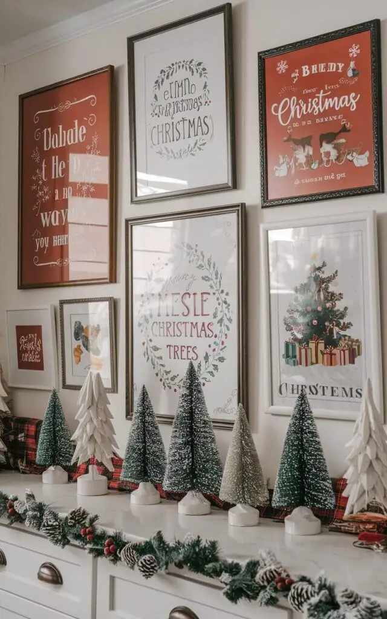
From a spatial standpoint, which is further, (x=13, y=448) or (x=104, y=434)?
(x=13, y=448)

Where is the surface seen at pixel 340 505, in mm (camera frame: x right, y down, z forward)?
(388, 517, 1690)

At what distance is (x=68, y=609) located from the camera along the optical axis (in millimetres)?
1759

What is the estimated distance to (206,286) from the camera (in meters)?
2.04

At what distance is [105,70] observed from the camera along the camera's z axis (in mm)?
2330

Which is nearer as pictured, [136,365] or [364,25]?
[364,25]

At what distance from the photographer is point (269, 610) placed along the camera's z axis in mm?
1384

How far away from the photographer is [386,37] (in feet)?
5.64

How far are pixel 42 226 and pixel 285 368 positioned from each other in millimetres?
1226

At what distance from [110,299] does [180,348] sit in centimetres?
36

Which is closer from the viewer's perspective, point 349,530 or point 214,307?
point 349,530

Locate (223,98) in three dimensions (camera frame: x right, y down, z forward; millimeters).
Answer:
(94, -665, 2018)

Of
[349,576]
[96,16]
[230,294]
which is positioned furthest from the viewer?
[96,16]

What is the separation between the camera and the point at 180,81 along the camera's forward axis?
213cm

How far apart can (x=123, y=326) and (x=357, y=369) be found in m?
0.89

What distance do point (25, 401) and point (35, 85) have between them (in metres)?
1.29

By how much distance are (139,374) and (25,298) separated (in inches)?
28.2

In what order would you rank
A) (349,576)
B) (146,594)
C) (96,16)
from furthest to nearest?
(96,16) → (146,594) → (349,576)

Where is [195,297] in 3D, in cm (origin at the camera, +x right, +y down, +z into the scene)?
(1, -4, 206)

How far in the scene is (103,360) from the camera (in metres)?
2.31

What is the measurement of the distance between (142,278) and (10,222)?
81 cm

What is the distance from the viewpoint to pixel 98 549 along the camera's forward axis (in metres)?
1.66

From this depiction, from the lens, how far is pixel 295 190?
1.86m
